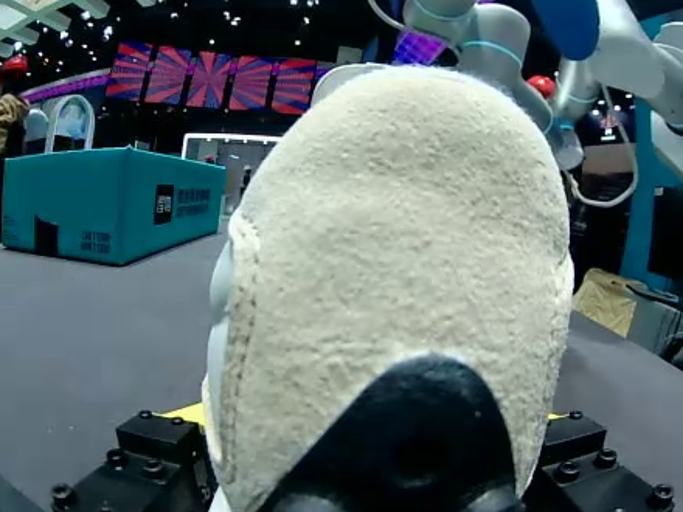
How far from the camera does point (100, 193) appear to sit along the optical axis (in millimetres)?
314

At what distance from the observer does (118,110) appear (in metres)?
4.580

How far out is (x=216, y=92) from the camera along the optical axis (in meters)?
4.889

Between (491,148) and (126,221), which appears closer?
(491,148)

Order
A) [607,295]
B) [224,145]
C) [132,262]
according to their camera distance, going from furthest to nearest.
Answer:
[224,145] → [607,295] → [132,262]

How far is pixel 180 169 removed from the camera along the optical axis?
0.451 m

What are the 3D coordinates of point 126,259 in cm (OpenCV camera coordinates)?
(-26.6, -0.1, 34.2)

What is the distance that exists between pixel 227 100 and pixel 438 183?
5.928 metres

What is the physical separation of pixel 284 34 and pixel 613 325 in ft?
20.053

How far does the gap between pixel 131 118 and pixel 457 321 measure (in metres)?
6.521

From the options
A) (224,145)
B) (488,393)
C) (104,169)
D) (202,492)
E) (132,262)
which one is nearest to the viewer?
(488,393)

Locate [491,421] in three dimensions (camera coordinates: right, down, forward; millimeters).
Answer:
(23, 25, 42)

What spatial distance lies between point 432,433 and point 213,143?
578.4 cm

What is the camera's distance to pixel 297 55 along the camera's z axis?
4944 millimetres

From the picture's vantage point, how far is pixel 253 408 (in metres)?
0.047

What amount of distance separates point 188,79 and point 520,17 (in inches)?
235.24

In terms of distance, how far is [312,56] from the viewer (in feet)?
16.304

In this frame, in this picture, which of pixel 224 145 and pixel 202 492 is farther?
pixel 224 145

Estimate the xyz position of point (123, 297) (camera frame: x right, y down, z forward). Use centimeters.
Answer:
(-19.8, 3.2, 24.7)

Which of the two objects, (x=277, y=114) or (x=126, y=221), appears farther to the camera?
(x=277, y=114)

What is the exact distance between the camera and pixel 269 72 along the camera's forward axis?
497.1cm

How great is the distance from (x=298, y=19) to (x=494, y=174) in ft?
20.623

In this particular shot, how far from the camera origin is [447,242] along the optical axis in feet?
0.163
